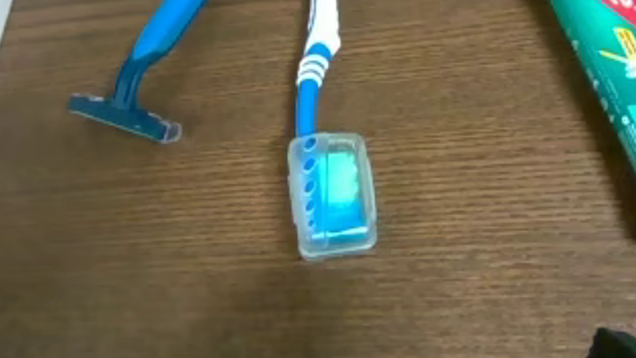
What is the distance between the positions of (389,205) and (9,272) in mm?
125

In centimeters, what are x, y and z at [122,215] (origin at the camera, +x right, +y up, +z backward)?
(-6.5, -1.2, -21.3)

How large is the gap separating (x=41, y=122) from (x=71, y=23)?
0.155 ft

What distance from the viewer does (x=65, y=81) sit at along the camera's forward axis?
24.2cm

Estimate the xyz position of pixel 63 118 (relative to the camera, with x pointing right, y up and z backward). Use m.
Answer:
(-0.095, 0.023, -0.234)

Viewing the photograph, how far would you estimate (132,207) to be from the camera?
21.4 centimetres

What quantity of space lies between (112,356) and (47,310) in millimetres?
28

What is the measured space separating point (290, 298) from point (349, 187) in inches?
1.44

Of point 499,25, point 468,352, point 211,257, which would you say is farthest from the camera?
point 499,25

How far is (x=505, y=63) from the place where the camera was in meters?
0.220

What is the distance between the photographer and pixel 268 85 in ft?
0.750

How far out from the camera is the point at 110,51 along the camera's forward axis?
0.805ft

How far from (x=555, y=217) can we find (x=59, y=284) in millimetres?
151

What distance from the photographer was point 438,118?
214mm

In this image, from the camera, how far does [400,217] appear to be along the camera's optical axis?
0.201 metres

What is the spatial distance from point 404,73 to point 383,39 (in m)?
0.016

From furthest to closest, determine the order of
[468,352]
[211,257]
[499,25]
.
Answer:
[499,25] → [211,257] → [468,352]

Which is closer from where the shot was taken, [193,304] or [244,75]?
[193,304]

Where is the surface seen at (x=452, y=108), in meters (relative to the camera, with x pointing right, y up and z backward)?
(0.042, 0.023, -0.215)

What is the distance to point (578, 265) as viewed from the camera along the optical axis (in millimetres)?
188

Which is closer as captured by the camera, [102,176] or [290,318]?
[290,318]

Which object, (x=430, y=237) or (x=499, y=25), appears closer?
(x=430, y=237)

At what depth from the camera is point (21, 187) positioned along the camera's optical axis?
0.223 m
